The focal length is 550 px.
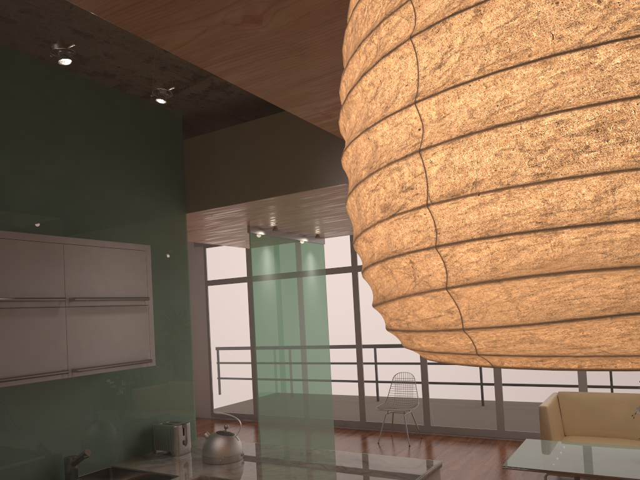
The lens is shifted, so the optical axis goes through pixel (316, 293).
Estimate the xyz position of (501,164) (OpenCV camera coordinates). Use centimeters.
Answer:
(10, -7, 30)

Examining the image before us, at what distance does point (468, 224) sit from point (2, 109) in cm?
346

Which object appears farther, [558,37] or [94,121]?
[94,121]

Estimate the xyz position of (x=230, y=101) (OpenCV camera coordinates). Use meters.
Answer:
(-0.63, -1.42, 4.08)

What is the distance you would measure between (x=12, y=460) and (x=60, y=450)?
281mm

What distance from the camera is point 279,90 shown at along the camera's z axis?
2439mm

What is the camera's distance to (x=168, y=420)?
3.87 m

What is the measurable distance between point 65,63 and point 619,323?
2.65 metres

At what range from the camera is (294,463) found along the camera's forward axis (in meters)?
3.35

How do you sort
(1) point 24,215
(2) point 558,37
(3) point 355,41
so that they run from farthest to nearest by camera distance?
(1) point 24,215 > (3) point 355,41 > (2) point 558,37

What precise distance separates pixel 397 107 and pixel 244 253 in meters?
9.34

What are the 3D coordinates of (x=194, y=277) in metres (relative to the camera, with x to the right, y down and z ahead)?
(-2.24, -0.30, 10.19)

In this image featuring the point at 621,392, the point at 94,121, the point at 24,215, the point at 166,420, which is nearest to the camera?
the point at 24,215

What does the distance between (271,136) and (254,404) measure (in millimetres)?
6406

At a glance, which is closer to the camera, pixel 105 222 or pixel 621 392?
pixel 105 222

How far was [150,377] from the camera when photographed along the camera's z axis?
3854 millimetres

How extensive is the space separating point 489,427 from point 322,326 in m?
3.03

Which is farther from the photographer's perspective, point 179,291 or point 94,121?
point 179,291

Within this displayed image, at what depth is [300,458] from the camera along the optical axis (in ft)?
11.3

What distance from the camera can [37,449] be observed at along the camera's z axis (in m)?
3.13

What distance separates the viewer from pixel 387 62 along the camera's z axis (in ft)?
1.16

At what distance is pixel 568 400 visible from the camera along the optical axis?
18.9 ft

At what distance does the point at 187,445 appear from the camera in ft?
12.2
